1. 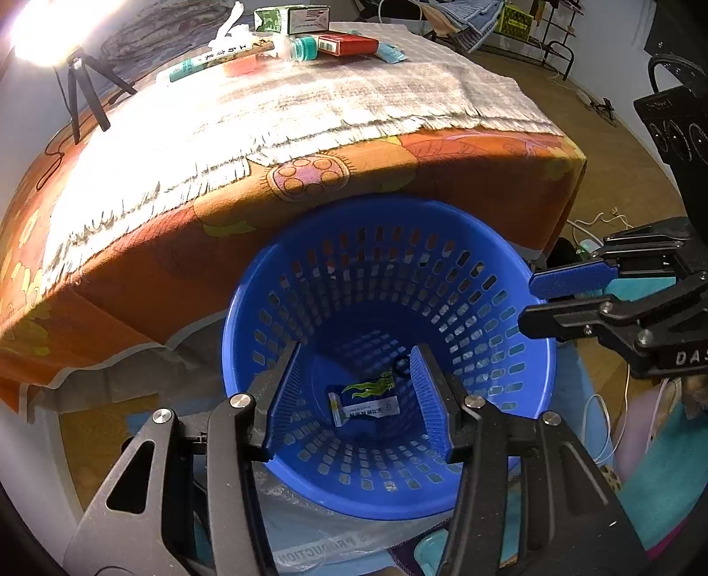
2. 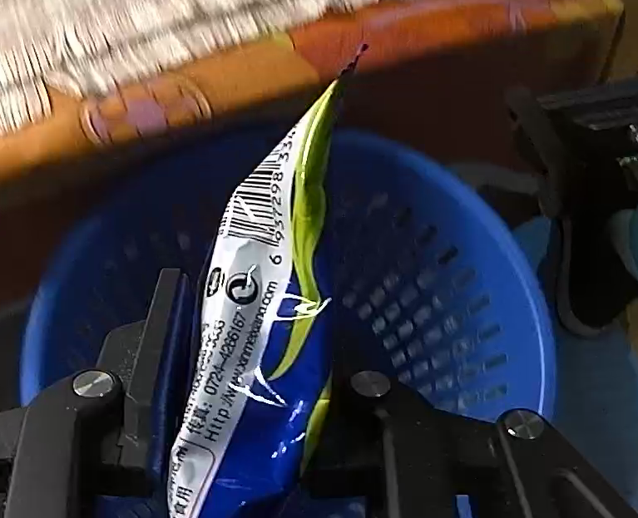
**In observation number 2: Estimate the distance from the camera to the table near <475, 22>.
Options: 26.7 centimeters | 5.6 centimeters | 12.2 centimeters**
26.7 centimeters

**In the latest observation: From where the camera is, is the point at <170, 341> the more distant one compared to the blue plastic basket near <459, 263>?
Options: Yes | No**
No

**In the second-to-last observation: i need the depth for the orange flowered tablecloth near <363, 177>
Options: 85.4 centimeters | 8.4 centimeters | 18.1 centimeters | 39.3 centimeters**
18.1 centimeters

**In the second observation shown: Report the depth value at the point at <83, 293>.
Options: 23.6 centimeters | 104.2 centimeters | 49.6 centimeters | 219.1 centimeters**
23.6 centimeters

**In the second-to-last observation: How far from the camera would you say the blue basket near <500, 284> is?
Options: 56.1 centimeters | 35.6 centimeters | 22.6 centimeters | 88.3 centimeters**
22.6 centimeters

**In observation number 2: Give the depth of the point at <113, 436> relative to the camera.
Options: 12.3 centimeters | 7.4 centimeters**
7.4 centimeters

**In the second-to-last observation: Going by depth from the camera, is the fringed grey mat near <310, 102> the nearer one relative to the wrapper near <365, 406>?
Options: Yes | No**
Yes

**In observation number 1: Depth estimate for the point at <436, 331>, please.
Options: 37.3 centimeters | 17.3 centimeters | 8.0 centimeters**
37.3 centimeters

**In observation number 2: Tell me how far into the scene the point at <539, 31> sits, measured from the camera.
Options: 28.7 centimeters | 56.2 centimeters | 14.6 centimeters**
28.7 centimeters

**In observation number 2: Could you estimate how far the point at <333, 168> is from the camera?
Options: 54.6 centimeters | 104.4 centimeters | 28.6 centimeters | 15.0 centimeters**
28.6 centimeters

